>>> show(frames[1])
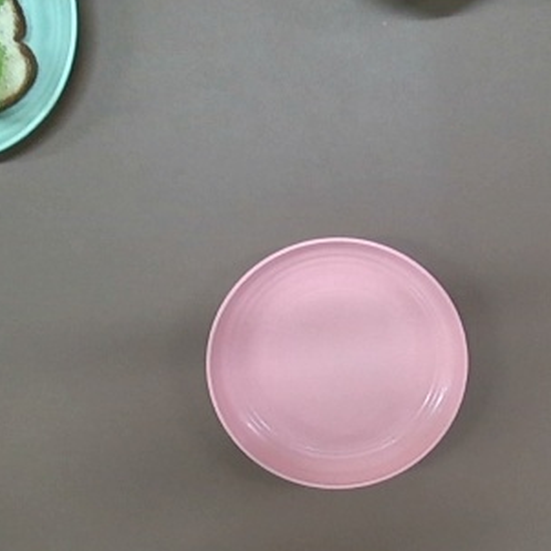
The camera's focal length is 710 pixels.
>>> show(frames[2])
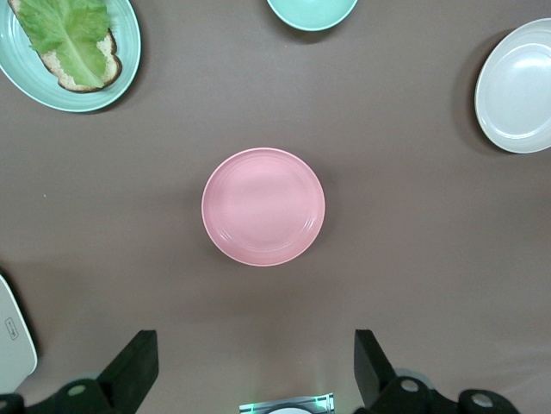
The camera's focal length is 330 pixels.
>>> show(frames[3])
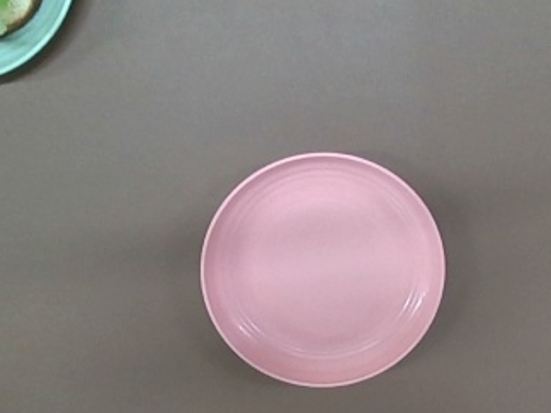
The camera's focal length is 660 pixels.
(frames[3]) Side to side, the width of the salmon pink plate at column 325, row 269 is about 20 cm.
